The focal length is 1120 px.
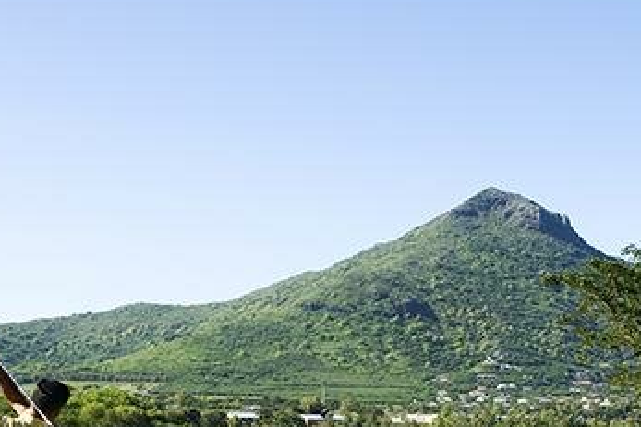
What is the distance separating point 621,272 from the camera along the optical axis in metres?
32.6

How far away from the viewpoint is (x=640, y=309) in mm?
32706

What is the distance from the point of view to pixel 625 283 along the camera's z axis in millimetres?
32543

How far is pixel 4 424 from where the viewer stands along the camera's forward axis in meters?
7.11

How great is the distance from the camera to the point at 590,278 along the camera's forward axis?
33.4m

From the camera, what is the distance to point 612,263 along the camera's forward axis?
108 ft

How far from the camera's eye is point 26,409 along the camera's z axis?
7343 millimetres
